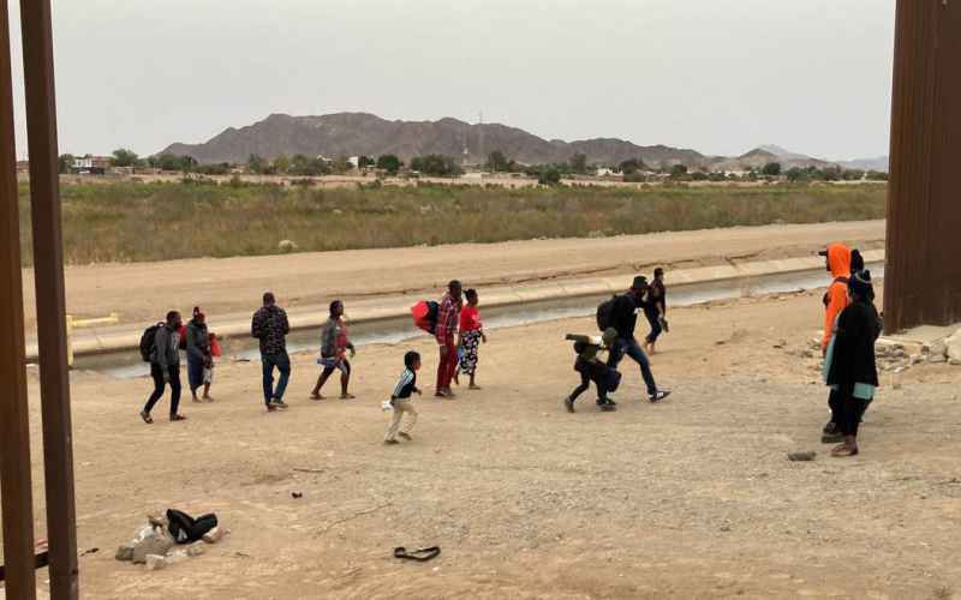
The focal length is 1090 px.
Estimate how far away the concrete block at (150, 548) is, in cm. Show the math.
Endpoints: (133, 546), (172, 546)
True size: about 28.5 cm
Apparent size = 172 - 133 = 39 px
Distance from the camera = focal length * true size / apparent size = 1090 * 28.5 / 39 = 796.5 cm
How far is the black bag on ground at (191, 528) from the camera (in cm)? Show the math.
Endpoints: (165, 518), (218, 523)
True size: about 40.2 cm
Apparent size = sqrt((218 - 165)^2 + (523 - 518)^2) = 53 px
Distance from the camera = focal length * true size / apparent size = 1090 * 40.2 / 53 = 826.8 cm
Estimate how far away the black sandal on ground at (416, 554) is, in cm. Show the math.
Endpoints: (392, 554), (440, 553)
True size: about 34.2 cm
Apparent size = sqrt((440 - 392)^2 + (554 - 553)^2) = 48 px
Distance from the camera = focal length * true size / apparent size = 1090 * 34.2 / 48 = 776.6 cm
